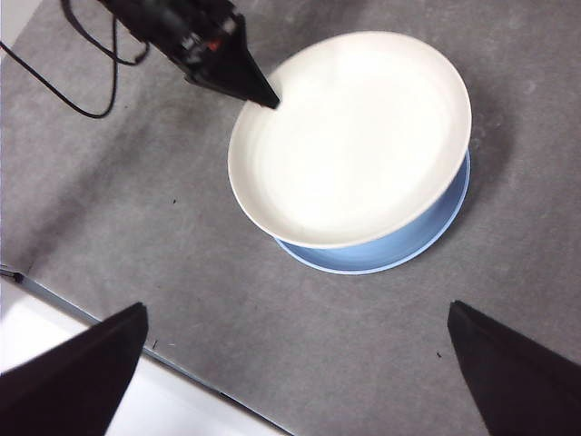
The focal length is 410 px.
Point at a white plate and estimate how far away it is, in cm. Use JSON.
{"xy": [354, 136], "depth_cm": 37.0}
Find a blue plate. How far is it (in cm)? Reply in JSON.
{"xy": [363, 259], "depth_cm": 36.6}
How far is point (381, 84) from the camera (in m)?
0.364
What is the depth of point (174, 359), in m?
0.406
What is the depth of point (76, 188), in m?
0.535
